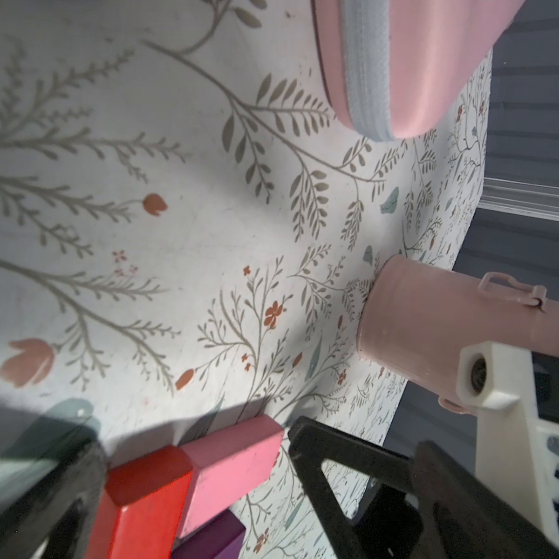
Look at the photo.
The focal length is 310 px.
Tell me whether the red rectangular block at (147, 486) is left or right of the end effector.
left
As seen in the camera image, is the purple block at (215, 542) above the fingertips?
no
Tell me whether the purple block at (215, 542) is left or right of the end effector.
left
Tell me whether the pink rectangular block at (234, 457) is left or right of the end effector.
left
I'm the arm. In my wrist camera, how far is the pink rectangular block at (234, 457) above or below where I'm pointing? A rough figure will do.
3 centimetres down
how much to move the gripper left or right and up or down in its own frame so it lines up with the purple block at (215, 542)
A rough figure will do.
2 centimetres left, 9 centimetres down
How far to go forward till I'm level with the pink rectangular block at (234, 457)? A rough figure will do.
around 2 centimetres
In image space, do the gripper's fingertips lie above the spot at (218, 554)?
yes
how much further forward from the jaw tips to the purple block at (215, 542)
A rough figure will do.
around 2 centimetres
